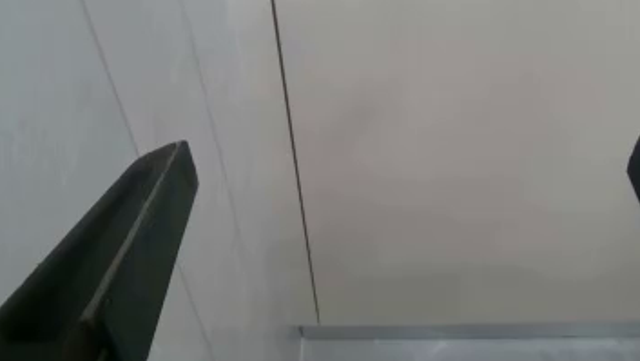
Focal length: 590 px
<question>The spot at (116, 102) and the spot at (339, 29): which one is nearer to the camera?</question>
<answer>spot at (116, 102)</answer>
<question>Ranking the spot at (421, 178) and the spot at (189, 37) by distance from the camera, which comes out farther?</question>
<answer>spot at (421, 178)</answer>
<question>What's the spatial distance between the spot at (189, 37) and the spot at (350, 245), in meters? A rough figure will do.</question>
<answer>0.37</answer>
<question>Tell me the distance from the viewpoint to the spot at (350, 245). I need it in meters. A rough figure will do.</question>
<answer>0.70</answer>
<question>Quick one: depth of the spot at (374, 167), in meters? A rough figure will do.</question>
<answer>0.61</answer>
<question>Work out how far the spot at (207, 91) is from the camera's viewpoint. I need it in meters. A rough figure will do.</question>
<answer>0.43</answer>
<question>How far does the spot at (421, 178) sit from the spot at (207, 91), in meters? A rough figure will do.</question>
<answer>0.27</answer>
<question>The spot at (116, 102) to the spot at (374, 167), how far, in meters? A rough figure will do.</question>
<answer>0.35</answer>
